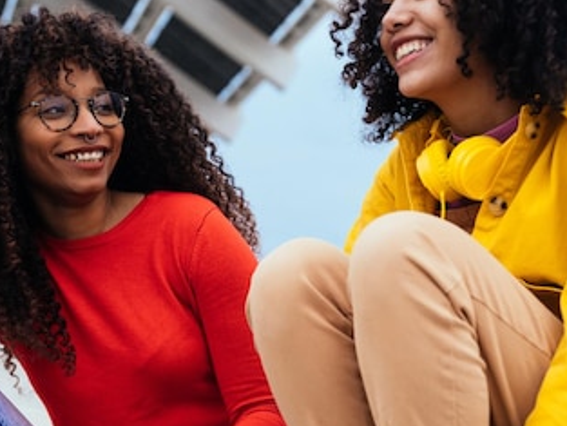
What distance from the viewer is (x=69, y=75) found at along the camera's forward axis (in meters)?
2.46

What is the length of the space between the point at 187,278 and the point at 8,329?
0.34 meters

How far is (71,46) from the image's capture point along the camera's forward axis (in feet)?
8.13

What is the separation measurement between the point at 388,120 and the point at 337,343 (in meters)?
0.63

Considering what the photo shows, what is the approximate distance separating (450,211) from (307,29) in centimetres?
1193

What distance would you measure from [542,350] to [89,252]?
96cm

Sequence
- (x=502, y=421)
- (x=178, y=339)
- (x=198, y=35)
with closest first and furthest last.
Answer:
(x=502, y=421), (x=178, y=339), (x=198, y=35)

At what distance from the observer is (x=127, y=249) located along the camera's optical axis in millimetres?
2412

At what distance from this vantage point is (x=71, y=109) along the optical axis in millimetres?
2433

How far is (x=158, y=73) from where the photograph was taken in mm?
2617

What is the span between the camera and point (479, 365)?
1.76 metres

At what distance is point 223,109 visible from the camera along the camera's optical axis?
16.0 m

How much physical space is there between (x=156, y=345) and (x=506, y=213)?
2.29 feet

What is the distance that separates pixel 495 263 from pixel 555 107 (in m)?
0.28

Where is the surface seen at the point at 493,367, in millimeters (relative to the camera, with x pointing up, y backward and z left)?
(-215, -1798, -293)

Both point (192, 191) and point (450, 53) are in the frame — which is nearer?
point (450, 53)

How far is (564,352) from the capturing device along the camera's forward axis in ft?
5.71

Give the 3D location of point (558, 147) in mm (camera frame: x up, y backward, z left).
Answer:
(98, -1934, -412)

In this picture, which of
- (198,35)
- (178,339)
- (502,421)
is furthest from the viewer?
(198,35)

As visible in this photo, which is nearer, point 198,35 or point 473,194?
point 473,194

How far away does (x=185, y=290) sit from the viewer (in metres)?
2.38

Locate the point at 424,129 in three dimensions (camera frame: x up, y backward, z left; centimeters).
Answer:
(15, -227, -25)

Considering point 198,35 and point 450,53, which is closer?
point 450,53
